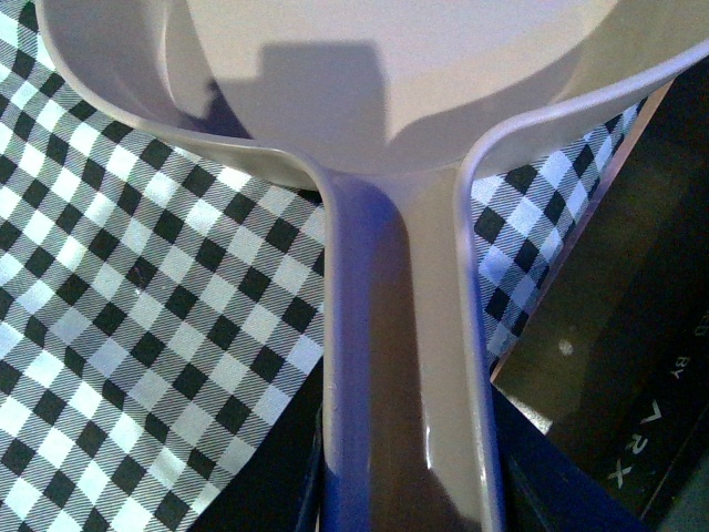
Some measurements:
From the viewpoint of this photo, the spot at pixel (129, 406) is 16.4 centimeters away.
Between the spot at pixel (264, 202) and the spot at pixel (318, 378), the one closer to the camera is the spot at pixel (318, 378).
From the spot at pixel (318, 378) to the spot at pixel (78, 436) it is 12.9 centimeters.
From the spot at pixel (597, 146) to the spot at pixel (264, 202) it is 13.3 centimeters.
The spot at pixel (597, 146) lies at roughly 17.3 centimeters from the camera.
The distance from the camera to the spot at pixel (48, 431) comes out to 16.8 centimeters.
